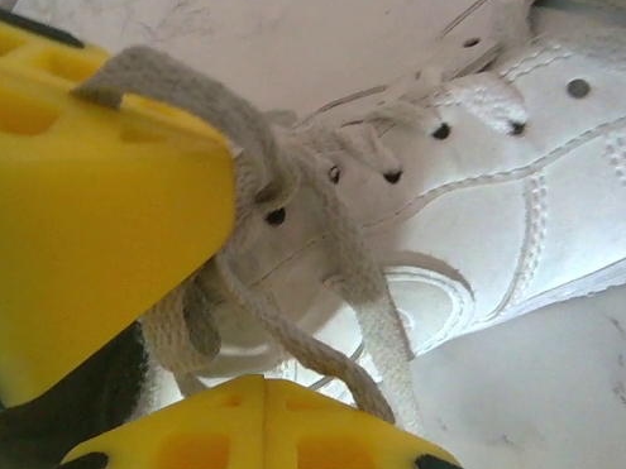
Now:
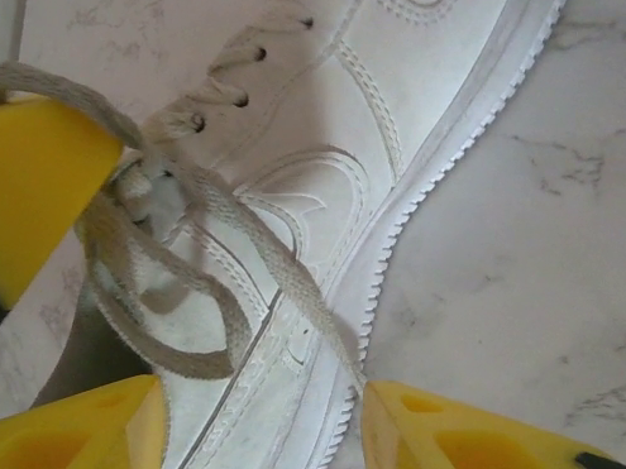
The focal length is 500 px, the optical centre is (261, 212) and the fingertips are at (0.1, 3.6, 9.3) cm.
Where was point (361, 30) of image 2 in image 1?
[568, 168]
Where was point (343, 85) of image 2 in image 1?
[510, 215]
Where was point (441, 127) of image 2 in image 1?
[564, 290]
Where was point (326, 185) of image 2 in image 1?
[428, 308]
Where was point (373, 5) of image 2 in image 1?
[600, 148]
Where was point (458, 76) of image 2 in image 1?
[617, 255]
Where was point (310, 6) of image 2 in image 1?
[530, 109]
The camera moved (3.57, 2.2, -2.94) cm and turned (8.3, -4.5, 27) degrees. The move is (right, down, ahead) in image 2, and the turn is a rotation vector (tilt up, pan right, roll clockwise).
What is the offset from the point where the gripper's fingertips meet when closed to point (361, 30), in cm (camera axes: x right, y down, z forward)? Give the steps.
Match in image 1: (568, 168)
Lens distortion: small
Without the rotation = (568, 168) rotated by (-8.3, 4.5, -27) degrees = (576, 90)
Parallax in x = 576 - 361 = 215 px
Pixels from centre = 576 - 261 = 315 px
Depth = (focal length * move right - pixels from centre * move ahead) / parallax = (500 * 3.57 - 315 * (-2.94)) / 215 = (1785 - (-926.1)) / 215 = 2711.1 / 215 = 12.6 cm
Right of the camera = (x - centre x) * depth / focal length = (361 - 261) * 12.6 / 500 = 2.5 cm
Down from the camera = (y - centre y) * depth / focal length = (30 - 212) * 12.6 / 500 = -4.6 cm
Offset = (right, down, depth) - fingertips = (2.5, -4.6, 12.6) - (0.1, 3.6, 9.3) = (2.4, -8.2, 3.3) cm
Between the fingers? no
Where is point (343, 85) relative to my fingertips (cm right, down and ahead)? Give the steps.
Match in image 1: (510, 215)
Lens distortion: small
Without the rotation = (510, 215) rotated by (-8.3, 4.5, -27) degrees = (548, 159)
Parallax in x = 548 - 343 = 205 px
Pixels from centre = 548 - 261 = 287 px
Depth = (focal length * move right - pixels from centre * move ahead) / parallax = (500 * 3.57 - 287 * (-2.94)) / 205 = (1785 - (-843.78)) / 205 = 2628.78 / 205 = 12.8 cm
Right of the camera = (x - centre x) * depth / focal length = (343 - 261) * 12.8 / 500 = 2.1 cm
Down from the camera = (y - centre y) * depth / focal length = (85 - 212) * 12.8 / 500 = -3.3 cm
Offset = (right, down, depth) - fingertips = (2.1, -3.3, 12.8) - (0.1, 3.6, 9.3) = (2.0, -6.9, 3.5) cm
Between the fingers? no
